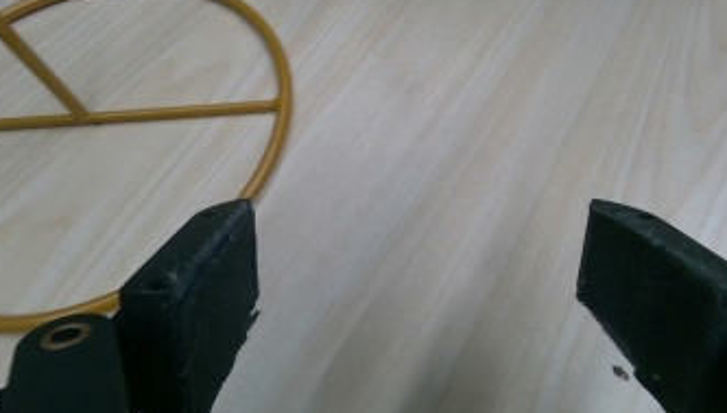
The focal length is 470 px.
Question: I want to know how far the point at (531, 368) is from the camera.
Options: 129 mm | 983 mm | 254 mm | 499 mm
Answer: 129 mm

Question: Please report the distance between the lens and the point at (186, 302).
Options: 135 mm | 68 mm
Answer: 68 mm

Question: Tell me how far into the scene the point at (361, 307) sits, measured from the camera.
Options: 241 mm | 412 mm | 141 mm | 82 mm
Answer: 141 mm

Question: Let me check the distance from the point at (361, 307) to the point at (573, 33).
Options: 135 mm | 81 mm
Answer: 135 mm

